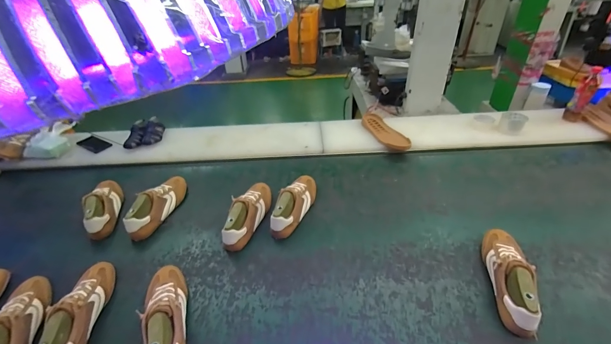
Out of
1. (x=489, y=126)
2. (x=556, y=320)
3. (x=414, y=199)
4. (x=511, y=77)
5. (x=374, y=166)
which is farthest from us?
(x=511, y=77)

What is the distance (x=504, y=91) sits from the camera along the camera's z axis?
1628 mm

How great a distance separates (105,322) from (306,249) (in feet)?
1.703

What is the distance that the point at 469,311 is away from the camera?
2.231ft

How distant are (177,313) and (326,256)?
15.28 inches

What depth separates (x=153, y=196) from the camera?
93.0 cm

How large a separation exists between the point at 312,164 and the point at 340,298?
56.8 centimetres

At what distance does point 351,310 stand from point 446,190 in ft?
1.877

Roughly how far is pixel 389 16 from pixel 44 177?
188.7 centimetres

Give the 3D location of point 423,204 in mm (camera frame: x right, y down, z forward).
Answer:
(398, 111, 989)

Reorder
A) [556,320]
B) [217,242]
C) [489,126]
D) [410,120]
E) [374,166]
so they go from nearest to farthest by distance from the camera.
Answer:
1. [556,320]
2. [217,242]
3. [374,166]
4. [489,126]
5. [410,120]

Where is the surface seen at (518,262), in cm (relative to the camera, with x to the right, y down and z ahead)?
(48.6, 20.7, 66.8)

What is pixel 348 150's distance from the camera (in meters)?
1.197

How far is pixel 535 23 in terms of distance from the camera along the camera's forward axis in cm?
139.8

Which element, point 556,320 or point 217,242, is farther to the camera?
point 217,242

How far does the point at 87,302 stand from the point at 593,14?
8.026 feet

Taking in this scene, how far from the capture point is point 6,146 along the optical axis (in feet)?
3.917

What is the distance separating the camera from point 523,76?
1516mm

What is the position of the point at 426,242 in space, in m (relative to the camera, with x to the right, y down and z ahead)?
(0.349, 0.202, 0.846)

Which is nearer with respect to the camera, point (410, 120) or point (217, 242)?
point (217, 242)

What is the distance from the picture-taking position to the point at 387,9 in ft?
5.617

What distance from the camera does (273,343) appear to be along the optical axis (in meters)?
0.631
